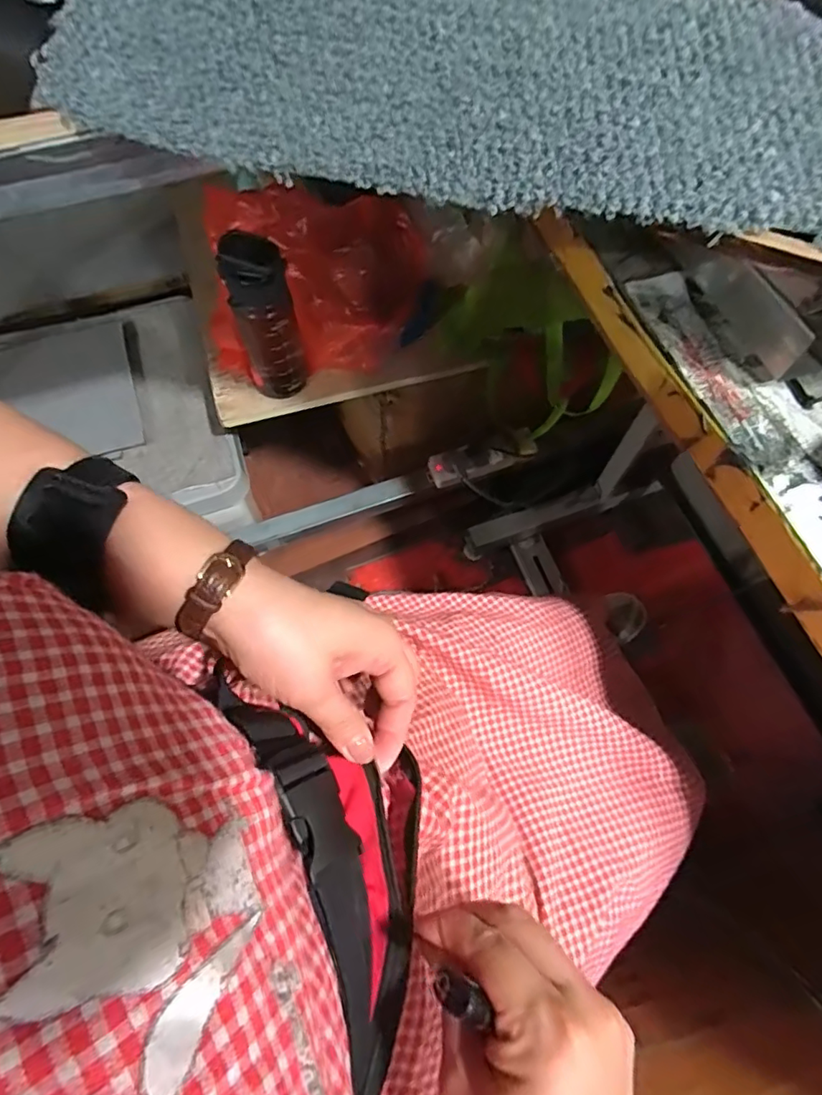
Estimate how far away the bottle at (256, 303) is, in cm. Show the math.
Endpoints: (236, 229), (291, 396)
Real size ≈ 22.3 cm
Apparent size = √((291 - 236)² + (396 - 229)²) = 176 px
Focal length ≈ 540 px
Distance from the camera = focal length · real size / apparent size = 540 · 22.3 / 176 = 68.4 cm
